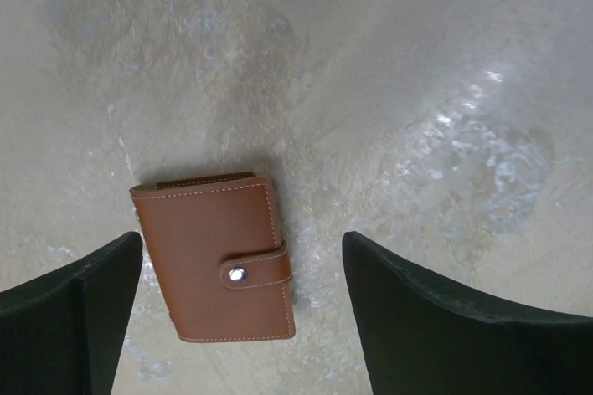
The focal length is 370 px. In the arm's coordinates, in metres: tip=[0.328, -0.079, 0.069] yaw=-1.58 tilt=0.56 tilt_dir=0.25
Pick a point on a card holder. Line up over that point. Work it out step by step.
Card holder: at (208, 217)
Going straight down, the gripper lands at: (255, 204)
Gap right in the picture ~ -0.025 m
Gap up in the picture ~ -0.009 m
Picture right, in the arm's axes = (cos(yaw), sin(yaw)) = (cos(-1.58), sin(-1.58)) = (-0.009, -1.000)
Picture up, in the arm's axes = (-sin(yaw), cos(yaw)) = (1.000, -0.009)
Move = gap right * picture right + gap up * picture up = -0.025 * (-0.009, -1.000) + (-0.009) * (1.000, -0.009) = (-0.009, 0.025) m
Goal = tip + move = (0.328, -0.079) + (-0.009, 0.025) = (0.319, -0.054) m
Length of the move = sqrt((-0.009)**2 + 0.025**2) = 0.027 m
Already lined up (within 0.02 m)? 0.027 >= 0.02, so no
